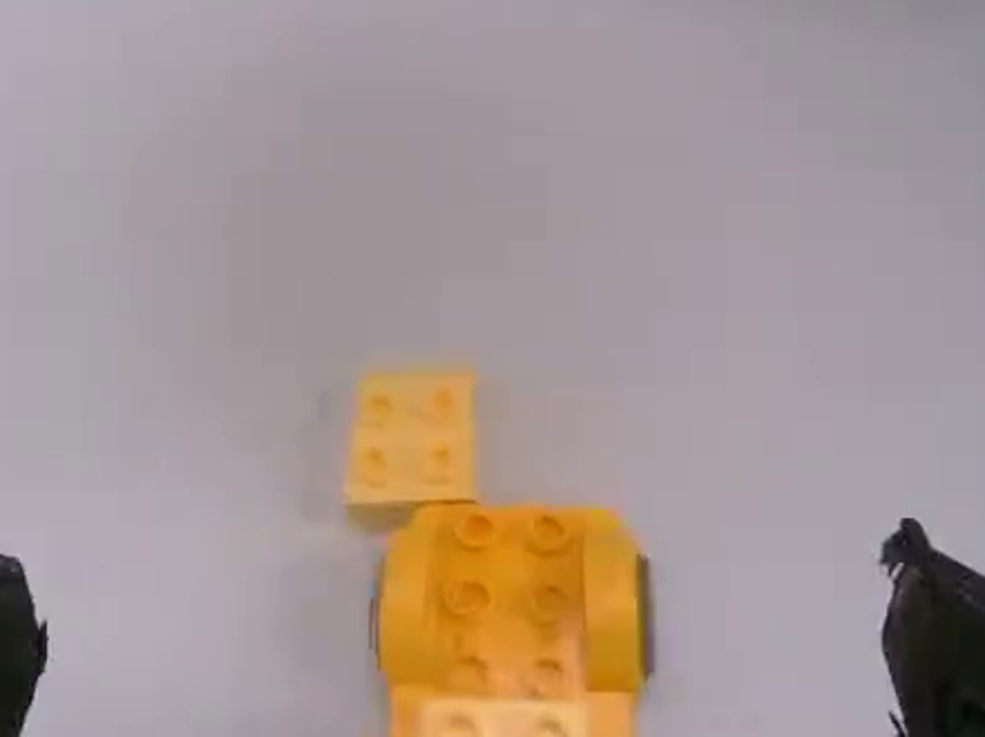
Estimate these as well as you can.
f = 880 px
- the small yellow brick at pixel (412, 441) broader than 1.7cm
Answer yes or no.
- yes
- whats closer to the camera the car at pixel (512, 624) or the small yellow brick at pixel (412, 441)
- The car.
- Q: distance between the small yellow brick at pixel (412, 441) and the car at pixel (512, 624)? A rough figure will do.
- Around 5cm.
